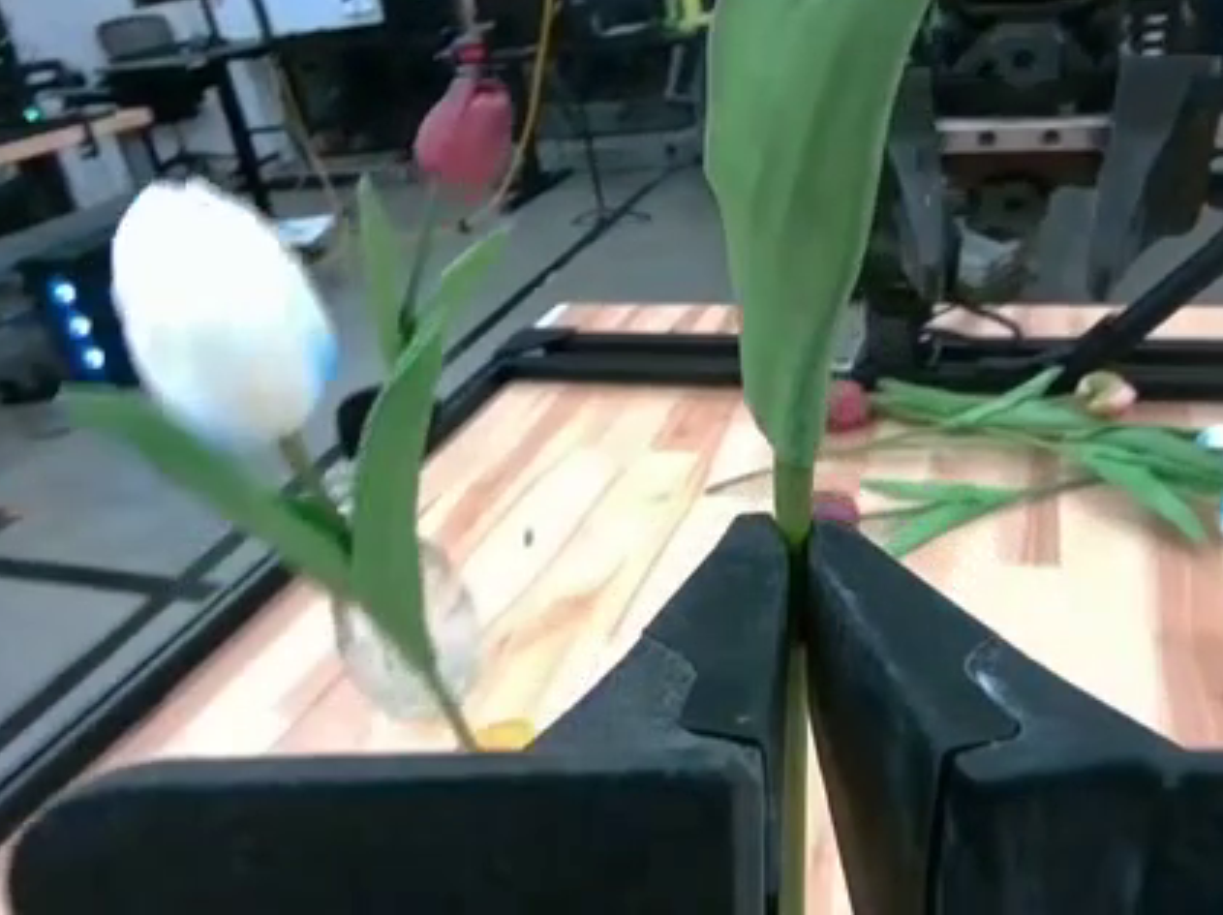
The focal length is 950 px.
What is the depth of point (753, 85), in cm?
9.0
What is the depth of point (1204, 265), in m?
0.65
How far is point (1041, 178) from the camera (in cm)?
31.0
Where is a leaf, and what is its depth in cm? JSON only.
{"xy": [111, 411], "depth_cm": 16.7}
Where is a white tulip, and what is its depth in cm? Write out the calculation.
Location: (228, 332)
Edge pixels: (149, 187), (283, 438)
Size in the image = sqrt((283 - 149)**2 + (438 - 187)**2) = 285 px
Actual size ~ 4.8 cm
Distance from the camera = focal length * actual size / size in the image = 950 * 4.8 / 285 = 16.0 cm
